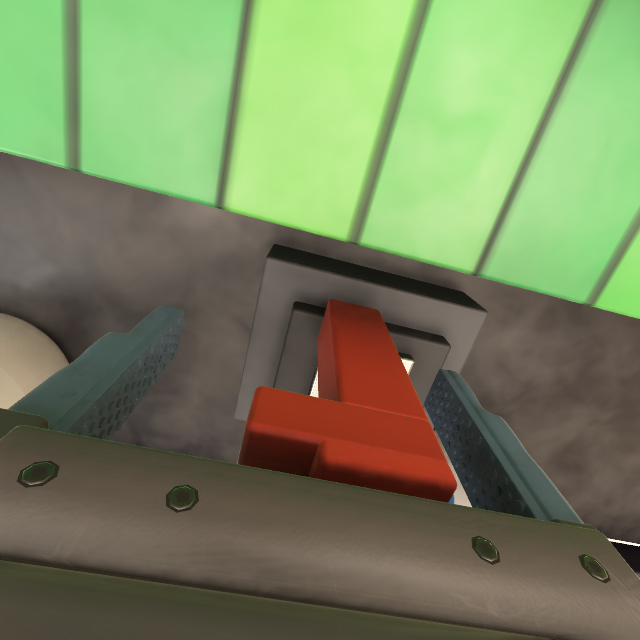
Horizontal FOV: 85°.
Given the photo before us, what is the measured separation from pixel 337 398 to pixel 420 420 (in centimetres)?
2.5

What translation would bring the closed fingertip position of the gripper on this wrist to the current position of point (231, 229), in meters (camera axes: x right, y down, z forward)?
(-0.051, -0.073, 0.064)

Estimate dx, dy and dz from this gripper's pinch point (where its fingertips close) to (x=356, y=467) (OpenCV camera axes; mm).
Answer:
(12, 16, -73)

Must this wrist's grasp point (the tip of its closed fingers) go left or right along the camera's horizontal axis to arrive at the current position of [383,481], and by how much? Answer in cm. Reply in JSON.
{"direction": "right", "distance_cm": 1.8}

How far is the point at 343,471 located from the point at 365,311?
10.5cm

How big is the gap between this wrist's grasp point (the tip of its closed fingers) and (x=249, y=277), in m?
0.10

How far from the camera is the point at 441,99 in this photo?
0.11 metres

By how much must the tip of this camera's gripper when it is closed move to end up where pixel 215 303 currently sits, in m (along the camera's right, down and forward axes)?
(-0.066, -0.028, 0.083)

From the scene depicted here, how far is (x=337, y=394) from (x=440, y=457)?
1.29 inches

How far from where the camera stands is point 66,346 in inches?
9.65

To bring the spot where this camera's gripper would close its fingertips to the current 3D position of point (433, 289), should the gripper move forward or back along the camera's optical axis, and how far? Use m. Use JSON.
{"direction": "forward", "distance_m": 0.062}

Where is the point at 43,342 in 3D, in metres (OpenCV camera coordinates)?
(-0.184, 0.015, 0.233)

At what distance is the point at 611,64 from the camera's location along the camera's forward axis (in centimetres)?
11.0

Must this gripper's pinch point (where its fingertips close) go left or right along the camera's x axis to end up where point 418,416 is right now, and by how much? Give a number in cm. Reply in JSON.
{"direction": "right", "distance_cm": 3.3}

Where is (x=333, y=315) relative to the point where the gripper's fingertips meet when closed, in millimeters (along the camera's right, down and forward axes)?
(10, -19, 7)

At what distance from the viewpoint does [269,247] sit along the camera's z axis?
22.0cm

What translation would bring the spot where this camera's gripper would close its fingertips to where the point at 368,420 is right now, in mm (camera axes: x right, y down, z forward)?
(17, 10, -57)

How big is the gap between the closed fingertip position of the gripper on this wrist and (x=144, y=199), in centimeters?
14.6

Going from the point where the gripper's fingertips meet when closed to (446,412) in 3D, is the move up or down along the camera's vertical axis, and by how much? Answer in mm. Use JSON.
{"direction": "down", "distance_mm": 19}

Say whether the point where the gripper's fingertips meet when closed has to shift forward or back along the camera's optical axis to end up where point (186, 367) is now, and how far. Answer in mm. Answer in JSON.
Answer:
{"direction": "forward", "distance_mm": 101}
